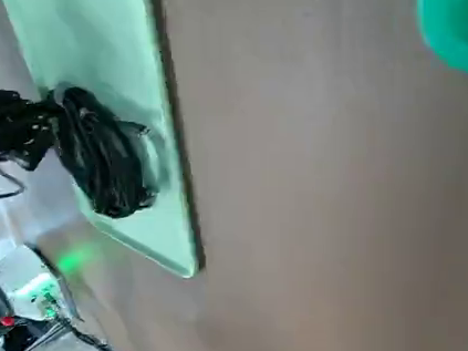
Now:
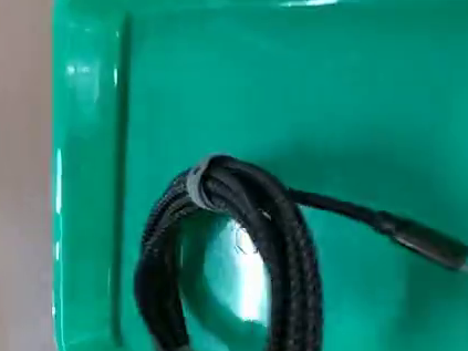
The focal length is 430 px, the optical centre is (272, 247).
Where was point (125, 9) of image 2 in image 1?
out of view
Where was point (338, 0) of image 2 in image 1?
out of view
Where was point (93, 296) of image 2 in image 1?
out of view
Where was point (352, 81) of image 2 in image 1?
out of view
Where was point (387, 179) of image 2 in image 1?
out of view
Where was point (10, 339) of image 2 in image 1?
[259, 86]
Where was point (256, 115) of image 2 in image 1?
out of view
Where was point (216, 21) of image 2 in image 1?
out of view
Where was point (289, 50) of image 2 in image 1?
out of view
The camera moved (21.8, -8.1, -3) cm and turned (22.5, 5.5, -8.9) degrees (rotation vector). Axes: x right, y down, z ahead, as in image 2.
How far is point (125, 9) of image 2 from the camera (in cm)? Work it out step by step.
In image 1: out of view, so can't triangulate
Depth ≈ 23.0 cm
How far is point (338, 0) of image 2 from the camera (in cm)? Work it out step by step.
In image 1: out of view, so can't triangulate
Depth ≈ 17.0 cm
